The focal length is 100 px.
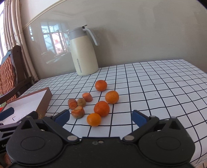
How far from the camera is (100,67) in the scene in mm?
629

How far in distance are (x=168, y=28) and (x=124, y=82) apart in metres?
0.488

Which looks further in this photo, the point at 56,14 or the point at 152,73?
the point at 56,14

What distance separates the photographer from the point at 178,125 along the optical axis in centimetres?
6.1

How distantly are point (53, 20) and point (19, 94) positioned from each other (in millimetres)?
642

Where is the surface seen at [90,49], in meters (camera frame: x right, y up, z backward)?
(-0.059, 0.202, -0.484)

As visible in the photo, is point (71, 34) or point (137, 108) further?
point (71, 34)

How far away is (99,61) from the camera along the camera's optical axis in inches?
23.99

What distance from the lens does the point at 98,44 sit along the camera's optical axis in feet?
1.510

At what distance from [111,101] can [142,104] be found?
0.085 metres

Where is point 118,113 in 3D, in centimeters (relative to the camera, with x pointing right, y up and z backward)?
(4.2, -6.4, -23.3)

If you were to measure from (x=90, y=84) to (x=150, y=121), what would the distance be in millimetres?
364

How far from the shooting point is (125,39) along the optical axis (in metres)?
0.517

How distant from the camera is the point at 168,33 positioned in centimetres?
42.7

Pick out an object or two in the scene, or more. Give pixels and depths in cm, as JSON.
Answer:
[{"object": "counter", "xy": [155, 82], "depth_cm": 31.3}]

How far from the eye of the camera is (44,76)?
760mm

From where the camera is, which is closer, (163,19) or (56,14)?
(163,19)

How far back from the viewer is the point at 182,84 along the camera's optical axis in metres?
0.255
